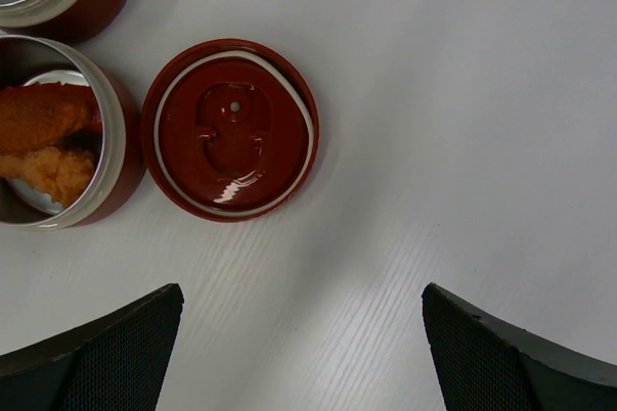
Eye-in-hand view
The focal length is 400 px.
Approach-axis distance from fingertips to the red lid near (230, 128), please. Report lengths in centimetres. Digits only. 14.6
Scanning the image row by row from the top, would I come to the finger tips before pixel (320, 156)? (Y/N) N
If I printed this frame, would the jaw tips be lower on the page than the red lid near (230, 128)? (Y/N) Y
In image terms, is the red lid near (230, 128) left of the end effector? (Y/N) Y
